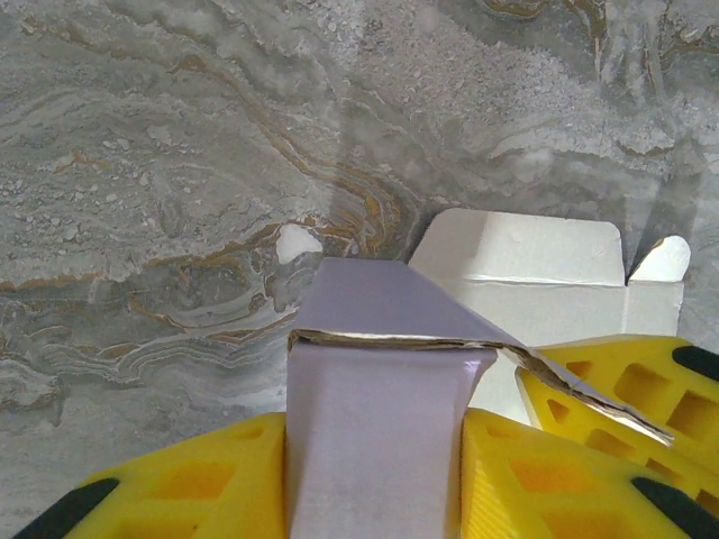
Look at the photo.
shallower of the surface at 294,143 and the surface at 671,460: the surface at 671,460
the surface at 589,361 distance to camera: 11.6 cm
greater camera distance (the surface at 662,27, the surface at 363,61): the surface at 662,27
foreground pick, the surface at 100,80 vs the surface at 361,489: the surface at 361,489
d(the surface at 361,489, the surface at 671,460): 7.6 cm
